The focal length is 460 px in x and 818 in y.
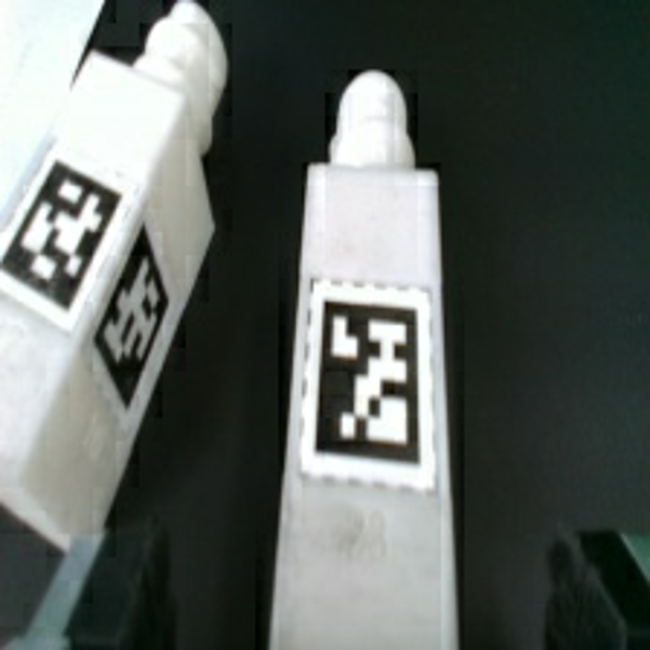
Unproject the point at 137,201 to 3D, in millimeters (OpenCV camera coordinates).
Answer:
(-45, -15, 107)

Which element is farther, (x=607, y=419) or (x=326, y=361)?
(x=607, y=419)

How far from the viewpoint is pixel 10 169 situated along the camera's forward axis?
5.90 inches

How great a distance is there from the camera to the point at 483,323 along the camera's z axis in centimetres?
12.9

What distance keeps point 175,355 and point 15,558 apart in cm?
4.6

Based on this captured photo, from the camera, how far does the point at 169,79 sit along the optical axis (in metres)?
0.12

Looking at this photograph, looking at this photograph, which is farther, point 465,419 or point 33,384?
point 465,419

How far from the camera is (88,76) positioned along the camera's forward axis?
4.69 inches

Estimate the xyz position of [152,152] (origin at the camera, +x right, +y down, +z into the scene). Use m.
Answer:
(-0.043, -0.023, 0.111)

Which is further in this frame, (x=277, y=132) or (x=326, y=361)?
(x=277, y=132)

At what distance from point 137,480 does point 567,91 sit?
0.501 feet

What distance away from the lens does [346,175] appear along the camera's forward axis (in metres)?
0.11

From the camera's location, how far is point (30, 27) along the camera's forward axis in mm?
173

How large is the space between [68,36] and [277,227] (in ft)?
0.32

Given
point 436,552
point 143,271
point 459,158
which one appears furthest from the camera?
point 459,158

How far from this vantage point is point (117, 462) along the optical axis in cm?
11.2

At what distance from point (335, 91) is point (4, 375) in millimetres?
109

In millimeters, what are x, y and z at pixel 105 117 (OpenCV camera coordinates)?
(-55, -28, 114)

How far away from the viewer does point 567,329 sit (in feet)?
0.42

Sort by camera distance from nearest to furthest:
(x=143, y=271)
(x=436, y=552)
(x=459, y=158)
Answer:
(x=436, y=552) → (x=143, y=271) → (x=459, y=158)

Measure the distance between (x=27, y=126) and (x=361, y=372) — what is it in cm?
13.5

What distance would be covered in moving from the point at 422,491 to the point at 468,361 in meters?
0.05

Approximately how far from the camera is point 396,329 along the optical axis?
3.62 inches
